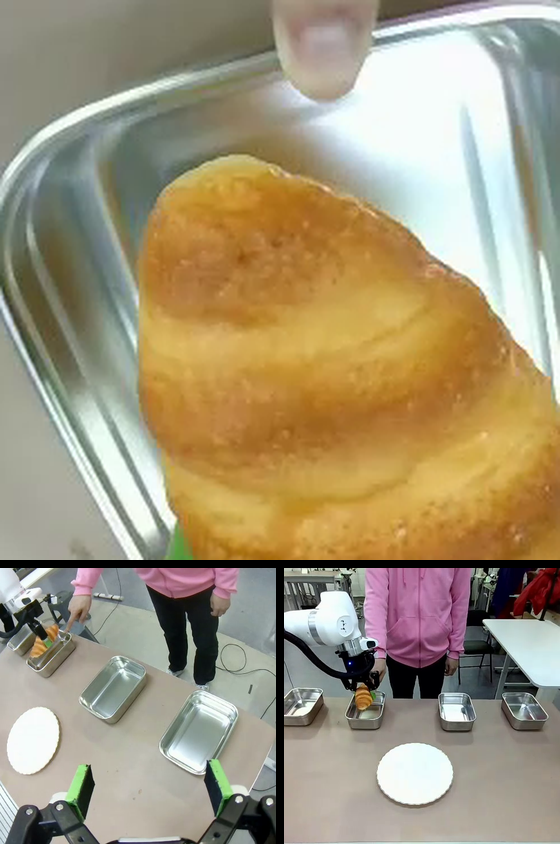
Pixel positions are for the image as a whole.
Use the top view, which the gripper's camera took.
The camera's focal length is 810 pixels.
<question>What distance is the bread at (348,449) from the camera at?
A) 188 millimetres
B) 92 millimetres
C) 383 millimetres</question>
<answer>B)</answer>
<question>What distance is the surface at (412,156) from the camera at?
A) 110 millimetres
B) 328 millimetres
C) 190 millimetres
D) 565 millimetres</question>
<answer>C)</answer>
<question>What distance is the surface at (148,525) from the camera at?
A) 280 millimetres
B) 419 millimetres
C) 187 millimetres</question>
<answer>C)</answer>
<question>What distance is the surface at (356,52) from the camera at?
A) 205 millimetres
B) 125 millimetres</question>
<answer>B)</answer>
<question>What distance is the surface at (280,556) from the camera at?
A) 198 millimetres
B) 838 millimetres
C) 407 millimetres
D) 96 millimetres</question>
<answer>D)</answer>
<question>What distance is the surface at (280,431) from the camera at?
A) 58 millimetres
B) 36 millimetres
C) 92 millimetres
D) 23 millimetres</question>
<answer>C)</answer>
